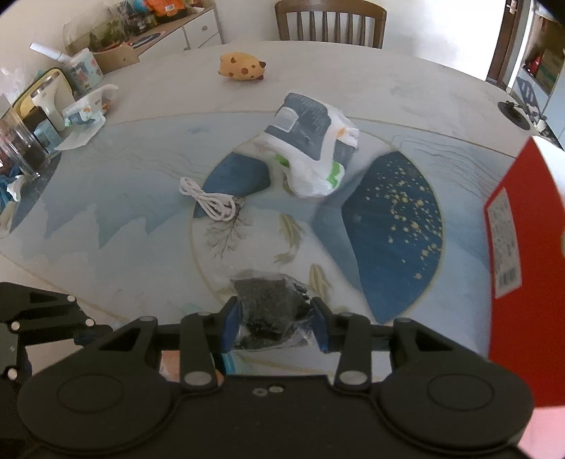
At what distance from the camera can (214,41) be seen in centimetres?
91.0

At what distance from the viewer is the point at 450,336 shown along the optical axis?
17.1cm

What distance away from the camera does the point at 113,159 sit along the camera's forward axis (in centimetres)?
32.2

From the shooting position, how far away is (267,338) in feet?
0.452

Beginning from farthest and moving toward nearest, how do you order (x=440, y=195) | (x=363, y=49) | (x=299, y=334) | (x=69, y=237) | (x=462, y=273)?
(x=363, y=49), (x=69, y=237), (x=440, y=195), (x=462, y=273), (x=299, y=334)

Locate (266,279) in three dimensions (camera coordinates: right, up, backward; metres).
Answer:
(-0.006, -0.022, -0.151)

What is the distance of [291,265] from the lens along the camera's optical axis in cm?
21.7

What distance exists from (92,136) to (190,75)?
21.9cm

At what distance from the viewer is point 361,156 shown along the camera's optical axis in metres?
0.268

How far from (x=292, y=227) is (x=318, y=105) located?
130 mm

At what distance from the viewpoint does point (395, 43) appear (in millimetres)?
831

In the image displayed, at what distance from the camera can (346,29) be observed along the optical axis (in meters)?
0.823

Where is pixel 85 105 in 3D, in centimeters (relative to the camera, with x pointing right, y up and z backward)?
(-34.5, 24.6, -33.5)

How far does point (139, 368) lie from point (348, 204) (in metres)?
0.222

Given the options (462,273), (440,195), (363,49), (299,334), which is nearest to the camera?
(299,334)

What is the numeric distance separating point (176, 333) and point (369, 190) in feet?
0.722

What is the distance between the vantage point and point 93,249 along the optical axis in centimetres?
24.9

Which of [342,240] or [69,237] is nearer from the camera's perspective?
[342,240]

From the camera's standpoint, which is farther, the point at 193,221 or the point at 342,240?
the point at 193,221

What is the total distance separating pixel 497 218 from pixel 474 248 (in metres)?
0.041

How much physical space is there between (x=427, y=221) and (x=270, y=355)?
18.4cm

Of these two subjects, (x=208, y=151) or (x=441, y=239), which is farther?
(x=208, y=151)

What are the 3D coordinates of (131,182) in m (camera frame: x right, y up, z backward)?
(-0.182, 0.074, -0.290)
